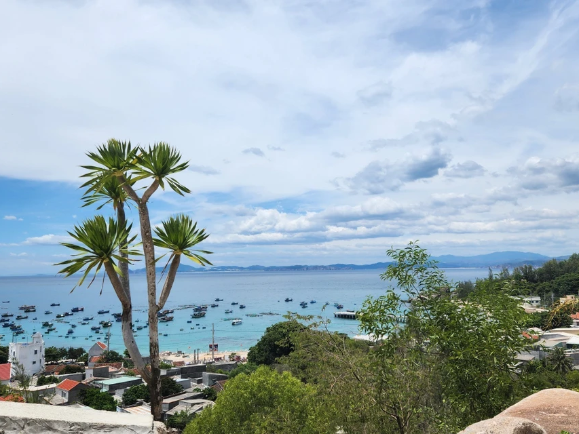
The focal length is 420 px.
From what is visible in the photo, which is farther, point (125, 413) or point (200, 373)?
point (200, 373)

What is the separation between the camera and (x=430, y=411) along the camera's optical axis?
17.8ft

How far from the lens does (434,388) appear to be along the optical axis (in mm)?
5817

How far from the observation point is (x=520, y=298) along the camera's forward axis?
647 cm

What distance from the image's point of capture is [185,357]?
65.8 metres

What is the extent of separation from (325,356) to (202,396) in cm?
2950

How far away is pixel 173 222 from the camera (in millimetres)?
8113

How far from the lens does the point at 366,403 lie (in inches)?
219

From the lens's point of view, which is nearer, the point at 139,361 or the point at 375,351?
the point at 375,351

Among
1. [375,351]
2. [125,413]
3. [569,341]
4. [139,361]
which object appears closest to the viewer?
[125,413]

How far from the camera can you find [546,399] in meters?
5.29

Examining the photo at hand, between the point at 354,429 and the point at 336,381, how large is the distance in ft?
2.51

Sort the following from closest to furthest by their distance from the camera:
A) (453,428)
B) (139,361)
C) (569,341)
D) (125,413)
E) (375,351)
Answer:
(125,413)
(453,428)
(375,351)
(139,361)
(569,341)

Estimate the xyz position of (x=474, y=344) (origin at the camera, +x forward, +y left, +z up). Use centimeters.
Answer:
(559, -243, -169)

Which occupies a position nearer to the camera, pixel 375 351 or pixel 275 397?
pixel 375 351

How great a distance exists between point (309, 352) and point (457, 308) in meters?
2.56

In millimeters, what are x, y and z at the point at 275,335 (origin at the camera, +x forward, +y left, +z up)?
(41920, 1365, -11768)

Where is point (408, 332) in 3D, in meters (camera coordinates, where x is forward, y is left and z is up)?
(5.90, -1.66, -1.61)

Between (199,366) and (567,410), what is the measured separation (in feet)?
145

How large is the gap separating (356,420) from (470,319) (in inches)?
82.4

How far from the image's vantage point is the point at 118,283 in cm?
756

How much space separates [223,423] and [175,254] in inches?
125

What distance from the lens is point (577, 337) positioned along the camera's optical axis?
140ft
